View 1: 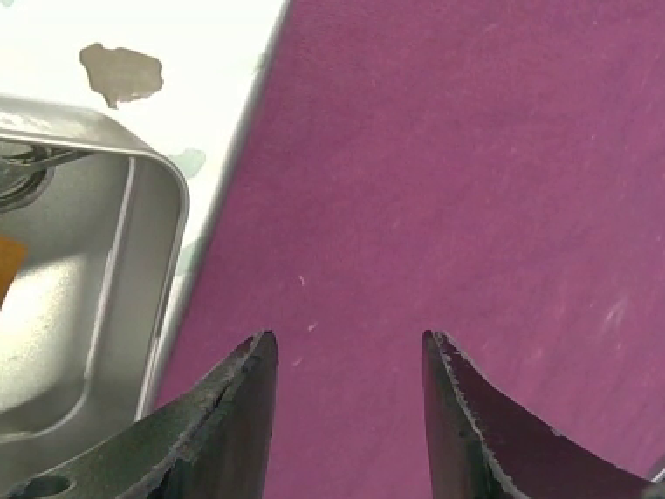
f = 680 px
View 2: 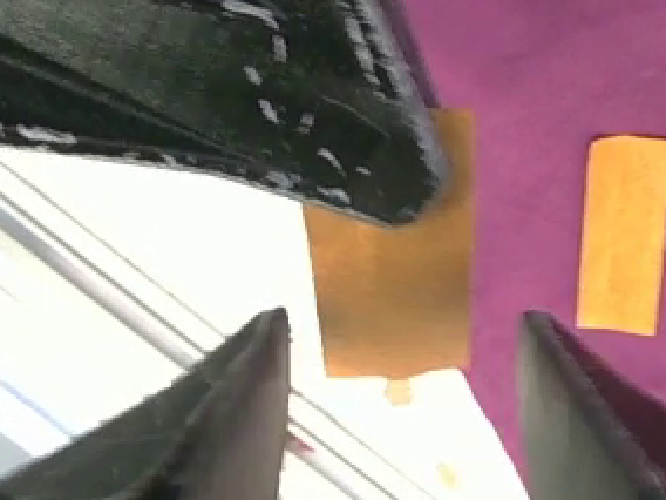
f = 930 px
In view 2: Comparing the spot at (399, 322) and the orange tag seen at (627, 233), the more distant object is the orange tag seen at (627, 233).
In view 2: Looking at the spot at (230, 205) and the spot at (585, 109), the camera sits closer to the spot at (585, 109).
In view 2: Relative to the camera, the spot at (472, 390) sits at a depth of 28.5 cm.
